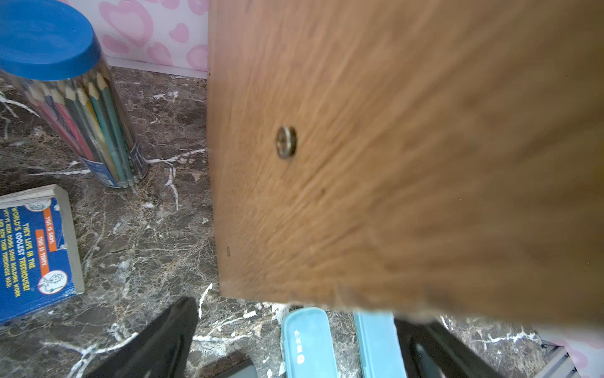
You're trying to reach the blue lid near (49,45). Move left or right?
left
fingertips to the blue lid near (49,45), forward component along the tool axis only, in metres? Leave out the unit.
0.120
